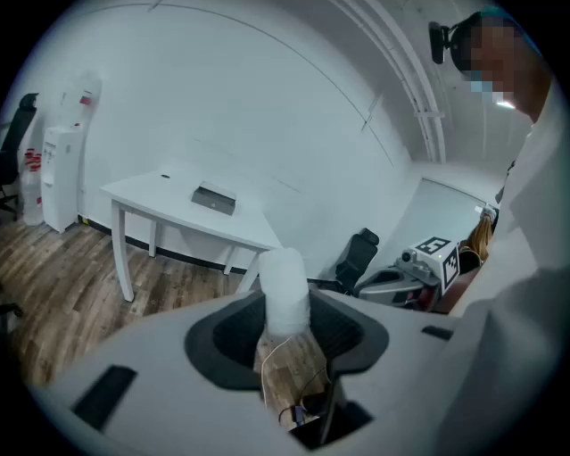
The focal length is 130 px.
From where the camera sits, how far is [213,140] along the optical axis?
28.75 inches

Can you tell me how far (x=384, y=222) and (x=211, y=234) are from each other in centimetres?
278.3

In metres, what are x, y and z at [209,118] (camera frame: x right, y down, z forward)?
(-0.481, -0.696, 0.642)

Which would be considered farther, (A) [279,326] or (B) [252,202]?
(B) [252,202]

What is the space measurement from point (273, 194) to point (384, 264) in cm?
208.0

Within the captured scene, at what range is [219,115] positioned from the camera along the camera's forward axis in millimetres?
660

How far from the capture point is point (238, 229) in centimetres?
63.1

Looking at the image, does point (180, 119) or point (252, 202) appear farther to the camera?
point (252, 202)

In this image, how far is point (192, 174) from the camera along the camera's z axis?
2.566ft

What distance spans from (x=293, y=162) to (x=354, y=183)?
842 millimetres

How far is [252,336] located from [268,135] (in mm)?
1081

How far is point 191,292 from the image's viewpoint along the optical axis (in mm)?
826

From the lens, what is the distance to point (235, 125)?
73.6 centimetres

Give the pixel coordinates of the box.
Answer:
[215, 199]

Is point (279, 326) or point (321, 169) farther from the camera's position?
point (321, 169)

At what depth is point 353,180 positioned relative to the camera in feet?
4.612

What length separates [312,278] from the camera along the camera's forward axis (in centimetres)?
212.1

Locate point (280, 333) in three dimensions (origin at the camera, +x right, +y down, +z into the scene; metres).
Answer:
(-0.004, 0.091, 0.099)
